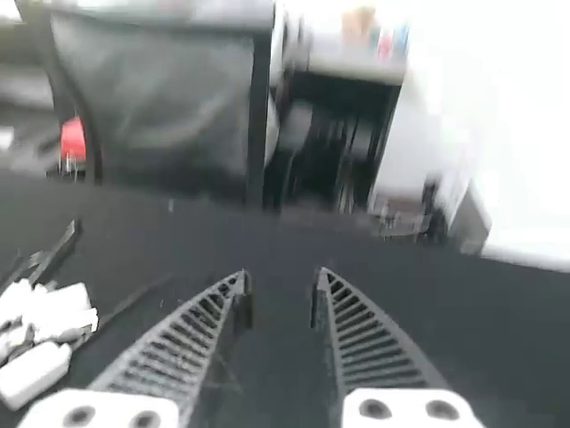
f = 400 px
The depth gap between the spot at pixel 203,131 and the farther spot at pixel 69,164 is 37.8 cm.
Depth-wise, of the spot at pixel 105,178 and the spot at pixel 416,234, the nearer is the spot at pixel 105,178.
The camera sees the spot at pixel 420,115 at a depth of 126.8 cm.
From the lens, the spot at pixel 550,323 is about 42.5 cm away.
